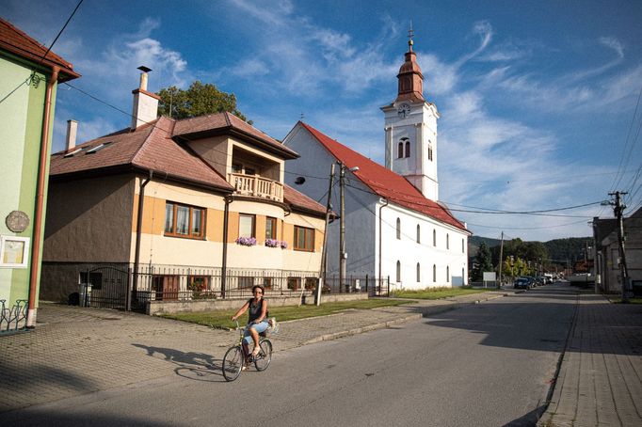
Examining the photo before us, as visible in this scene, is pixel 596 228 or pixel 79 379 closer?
pixel 79 379

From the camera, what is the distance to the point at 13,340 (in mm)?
9984

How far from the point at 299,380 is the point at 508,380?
3496 mm

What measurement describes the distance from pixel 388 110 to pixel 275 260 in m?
29.8

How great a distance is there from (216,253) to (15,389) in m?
13.7

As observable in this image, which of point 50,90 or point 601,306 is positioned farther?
point 601,306

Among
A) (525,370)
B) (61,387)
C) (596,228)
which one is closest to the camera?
(61,387)

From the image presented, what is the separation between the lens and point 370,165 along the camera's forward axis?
42594 millimetres

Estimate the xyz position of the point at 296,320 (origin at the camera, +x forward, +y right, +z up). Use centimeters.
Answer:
(1548, -83, -354)

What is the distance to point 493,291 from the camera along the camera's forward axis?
47094 millimetres

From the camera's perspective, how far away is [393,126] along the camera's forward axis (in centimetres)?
4825

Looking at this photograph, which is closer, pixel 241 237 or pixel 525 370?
pixel 525 370

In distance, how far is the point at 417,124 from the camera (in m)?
46.6

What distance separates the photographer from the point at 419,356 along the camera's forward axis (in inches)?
389

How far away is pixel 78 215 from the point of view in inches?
717

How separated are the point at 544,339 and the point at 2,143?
15018 mm

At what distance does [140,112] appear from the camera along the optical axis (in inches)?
901

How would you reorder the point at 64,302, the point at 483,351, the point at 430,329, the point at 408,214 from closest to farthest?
the point at 483,351 → the point at 430,329 → the point at 64,302 → the point at 408,214

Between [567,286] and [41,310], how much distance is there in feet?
263

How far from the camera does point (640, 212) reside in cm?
4334

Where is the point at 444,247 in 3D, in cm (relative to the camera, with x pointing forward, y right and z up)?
(4831, 1280, -355)

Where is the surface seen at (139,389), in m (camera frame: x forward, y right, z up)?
(7.05, -2.74, -2.67)

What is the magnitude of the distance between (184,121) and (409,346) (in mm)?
18471
